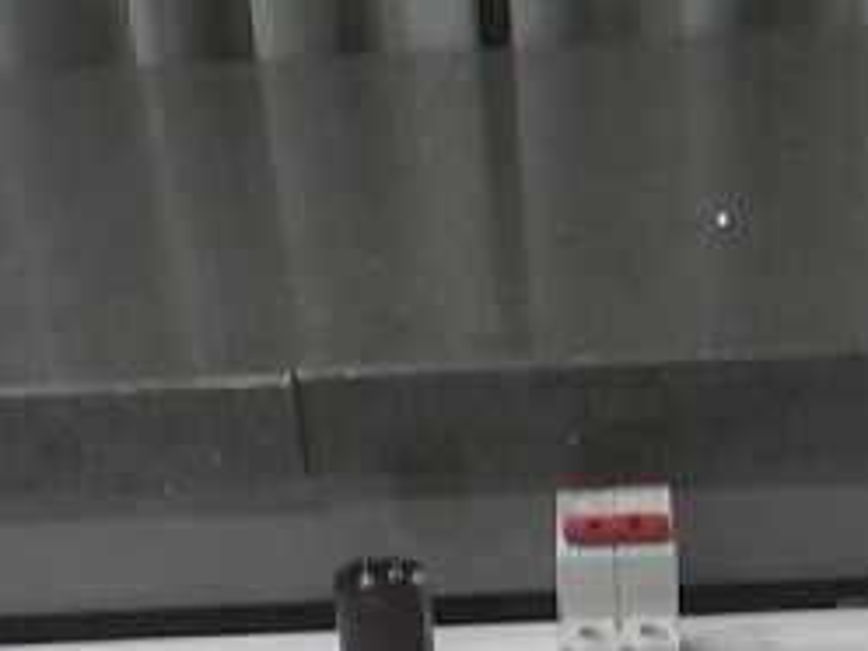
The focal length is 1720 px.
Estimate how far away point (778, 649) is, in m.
0.573
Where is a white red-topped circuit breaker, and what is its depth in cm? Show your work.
Location: (617, 631)
Endpoints: (561, 633), (677, 627)
Size in the image = √((677 − 561)² + (633 − 627)²) = 116 px
Physical size ≈ 3.4 cm
Distance from the camera = focal length × physical size / size in the image = 1720 × 3.4 / 116 = 50.4 cm
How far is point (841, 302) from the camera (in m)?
0.599
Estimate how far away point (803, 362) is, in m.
0.558
